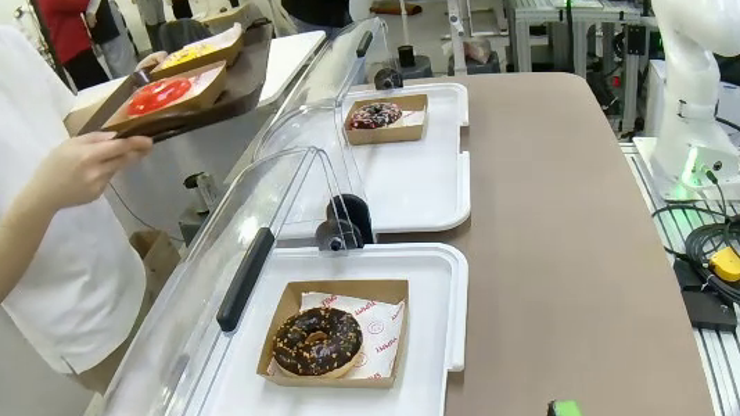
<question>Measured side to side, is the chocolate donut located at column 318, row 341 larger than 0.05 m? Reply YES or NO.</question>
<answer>YES</answer>
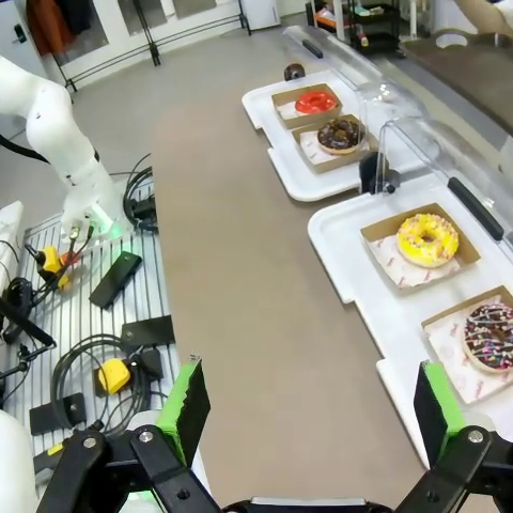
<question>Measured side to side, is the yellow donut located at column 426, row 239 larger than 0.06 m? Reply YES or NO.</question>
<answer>YES</answer>
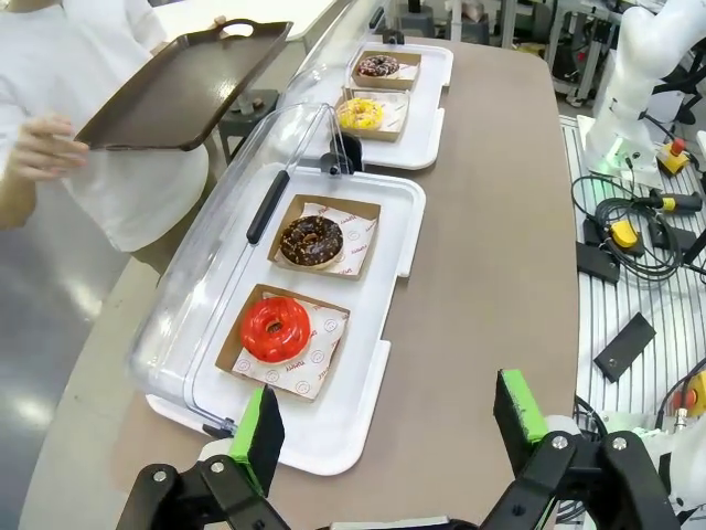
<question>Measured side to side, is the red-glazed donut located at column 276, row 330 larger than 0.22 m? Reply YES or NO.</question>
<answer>NO</answer>
